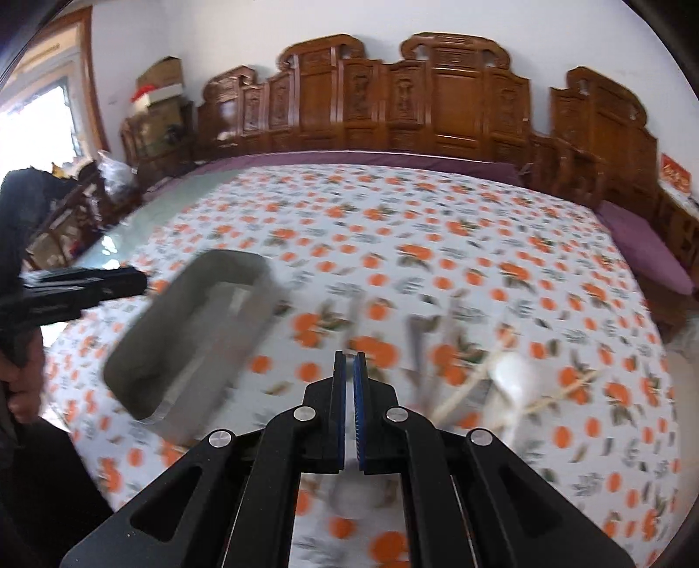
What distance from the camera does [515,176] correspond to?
84.6 centimetres

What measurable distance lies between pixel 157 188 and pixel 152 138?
0.510m

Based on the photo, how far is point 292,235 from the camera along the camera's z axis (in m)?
0.409

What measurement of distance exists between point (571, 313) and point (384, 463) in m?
0.315

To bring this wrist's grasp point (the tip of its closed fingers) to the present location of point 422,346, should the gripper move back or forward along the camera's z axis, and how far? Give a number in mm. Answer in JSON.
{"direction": "forward", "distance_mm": 113}

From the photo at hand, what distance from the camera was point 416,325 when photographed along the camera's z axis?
0.261m

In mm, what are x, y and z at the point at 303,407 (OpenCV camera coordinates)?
(-15, 37, 82)

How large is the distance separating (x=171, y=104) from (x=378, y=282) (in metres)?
2.185

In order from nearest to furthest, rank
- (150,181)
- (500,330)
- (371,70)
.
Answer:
(500,330) < (371,70) < (150,181)

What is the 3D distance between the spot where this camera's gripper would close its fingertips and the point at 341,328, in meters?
0.138

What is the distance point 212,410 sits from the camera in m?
0.205

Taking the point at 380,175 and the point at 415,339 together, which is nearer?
the point at 415,339

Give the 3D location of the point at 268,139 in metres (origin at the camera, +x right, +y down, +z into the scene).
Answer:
(-0.481, -0.933, 1.375)

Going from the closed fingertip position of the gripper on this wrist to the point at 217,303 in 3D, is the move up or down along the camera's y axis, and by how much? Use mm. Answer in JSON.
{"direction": "up", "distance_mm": 26}

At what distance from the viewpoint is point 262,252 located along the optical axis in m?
0.383

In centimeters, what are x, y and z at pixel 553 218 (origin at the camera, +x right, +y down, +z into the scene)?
(41.2, -15.4, 40.8)

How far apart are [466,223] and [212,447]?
17.23 inches

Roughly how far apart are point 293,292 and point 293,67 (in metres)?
1.493

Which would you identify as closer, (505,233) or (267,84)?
(505,233)

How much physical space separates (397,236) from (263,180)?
1.488 ft

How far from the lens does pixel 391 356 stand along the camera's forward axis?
0.239 meters

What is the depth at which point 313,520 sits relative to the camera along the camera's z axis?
5.48 inches

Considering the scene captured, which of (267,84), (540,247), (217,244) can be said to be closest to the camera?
(540,247)

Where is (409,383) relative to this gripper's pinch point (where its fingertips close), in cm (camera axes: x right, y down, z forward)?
(5.1, 3.9, 8.7)

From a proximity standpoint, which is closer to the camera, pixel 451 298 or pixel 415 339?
pixel 415 339

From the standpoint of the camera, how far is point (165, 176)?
142.9 cm

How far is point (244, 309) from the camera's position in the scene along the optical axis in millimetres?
233
